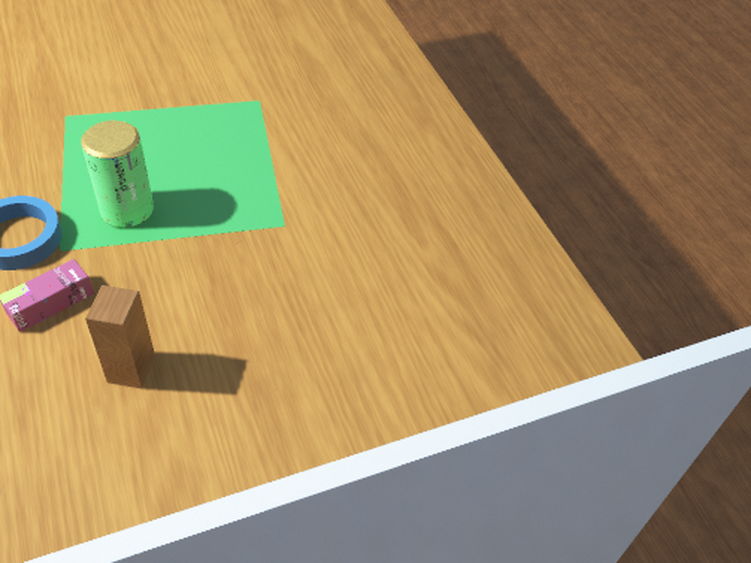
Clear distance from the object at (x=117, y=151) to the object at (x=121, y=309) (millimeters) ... 185mm
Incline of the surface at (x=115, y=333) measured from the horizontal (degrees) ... 90 deg
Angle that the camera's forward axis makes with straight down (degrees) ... 40 deg
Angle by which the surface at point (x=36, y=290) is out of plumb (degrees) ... 90 deg
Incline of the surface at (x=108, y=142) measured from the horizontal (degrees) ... 0 deg
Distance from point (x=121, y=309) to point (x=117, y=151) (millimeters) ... 226mm
